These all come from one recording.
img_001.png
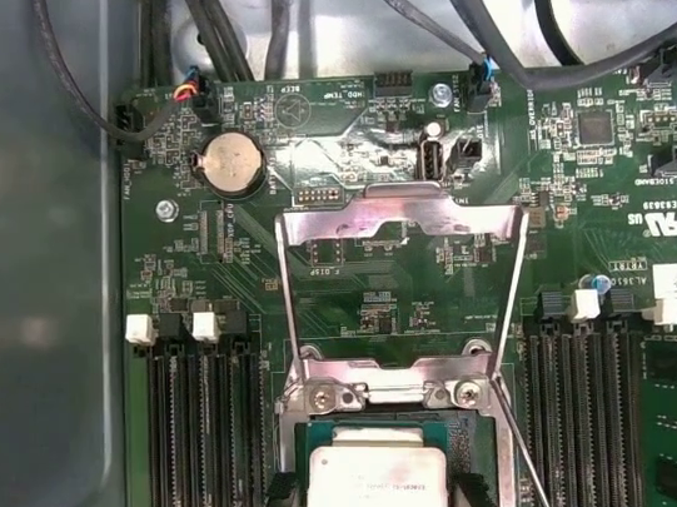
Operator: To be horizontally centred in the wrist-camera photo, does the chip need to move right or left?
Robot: Left
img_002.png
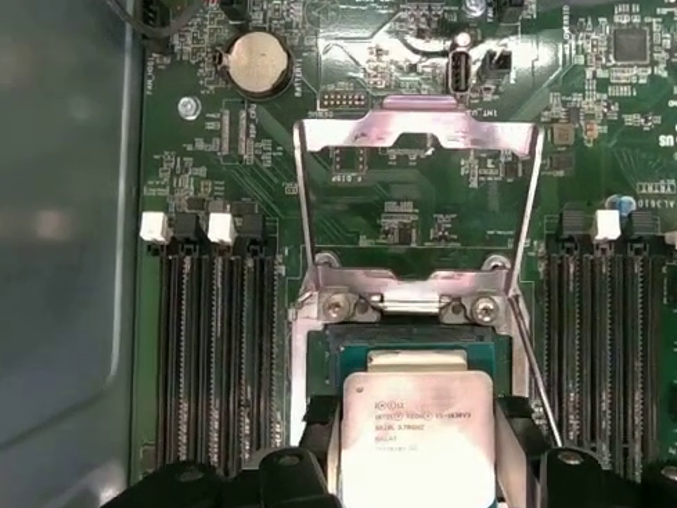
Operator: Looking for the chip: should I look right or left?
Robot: Right
